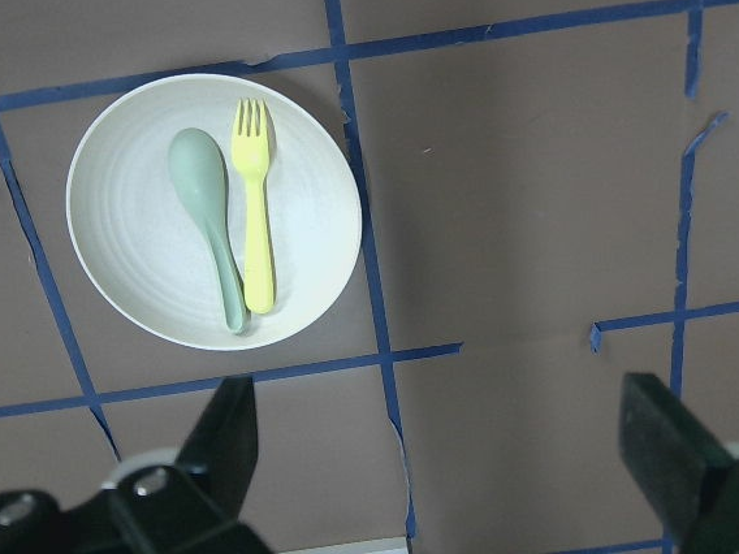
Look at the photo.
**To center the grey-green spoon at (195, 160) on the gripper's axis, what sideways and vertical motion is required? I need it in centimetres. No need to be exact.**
left: 15, then up: 4

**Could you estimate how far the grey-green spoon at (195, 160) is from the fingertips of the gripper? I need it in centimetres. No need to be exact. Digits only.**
30

